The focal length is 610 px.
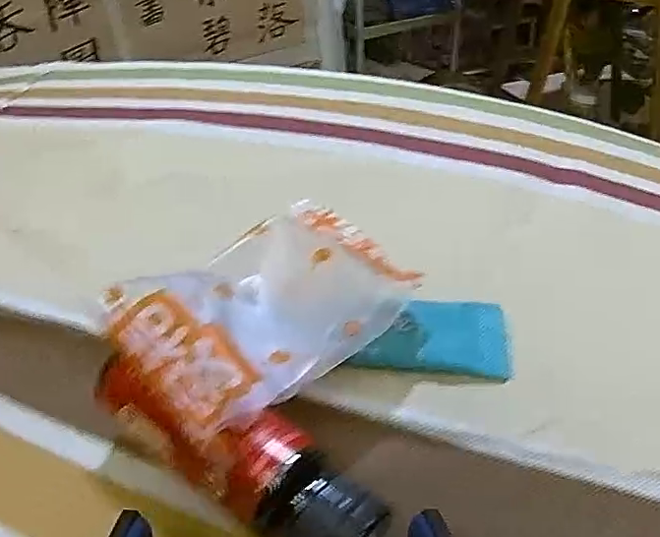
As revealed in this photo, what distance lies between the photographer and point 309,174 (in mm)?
221

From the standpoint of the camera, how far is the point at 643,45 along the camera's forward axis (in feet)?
3.662

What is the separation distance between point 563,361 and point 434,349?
0.036 meters

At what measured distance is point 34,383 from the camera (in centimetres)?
15.4

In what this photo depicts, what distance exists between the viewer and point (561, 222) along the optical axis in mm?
197

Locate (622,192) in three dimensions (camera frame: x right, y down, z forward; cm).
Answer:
(11.0, -3.2, 21.1)

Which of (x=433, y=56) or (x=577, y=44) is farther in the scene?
(x=433, y=56)

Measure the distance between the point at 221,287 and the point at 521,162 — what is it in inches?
5.51

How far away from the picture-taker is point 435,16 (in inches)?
51.16

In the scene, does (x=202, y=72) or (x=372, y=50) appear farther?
(x=372, y=50)

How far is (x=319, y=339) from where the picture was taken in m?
0.124

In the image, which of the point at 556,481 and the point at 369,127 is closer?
the point at 556,481

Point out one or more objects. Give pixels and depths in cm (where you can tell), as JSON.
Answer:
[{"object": "crumpled clear wrapper", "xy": [280, 302]}, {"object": "flat teal packet", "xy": [454, 339], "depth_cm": 15.5}, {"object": "small red-labelled bottle", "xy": [228, 440], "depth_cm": 11.2}]

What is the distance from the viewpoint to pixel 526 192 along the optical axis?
8.26 inches

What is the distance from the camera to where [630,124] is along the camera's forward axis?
48.16 inches

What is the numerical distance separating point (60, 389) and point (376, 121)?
0.539 ft

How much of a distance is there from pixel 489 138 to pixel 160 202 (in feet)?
0.430

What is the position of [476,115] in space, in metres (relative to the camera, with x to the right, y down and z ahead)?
(0.063, -0.067, 0.253)
